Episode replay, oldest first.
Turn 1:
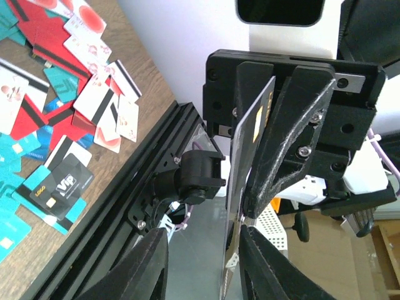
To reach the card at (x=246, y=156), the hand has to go right.
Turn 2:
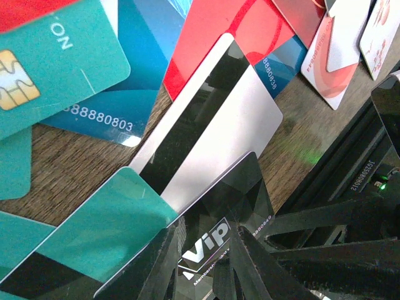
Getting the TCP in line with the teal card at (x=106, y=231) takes 0.032 meters left and 0.014 meters up.
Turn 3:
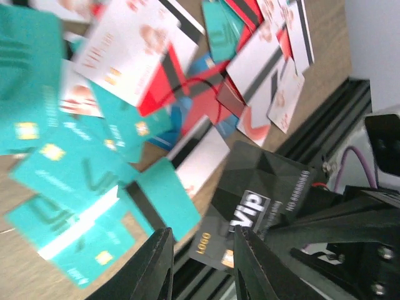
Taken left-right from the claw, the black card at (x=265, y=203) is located 0.039 meters right.
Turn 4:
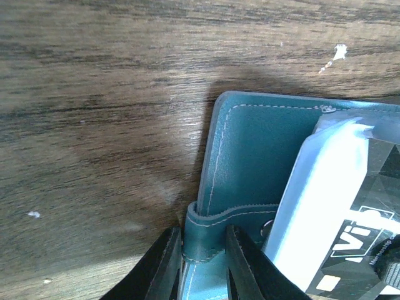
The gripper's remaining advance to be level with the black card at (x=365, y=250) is 0.011 meters.
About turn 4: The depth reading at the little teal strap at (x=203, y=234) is 0.087 meters.
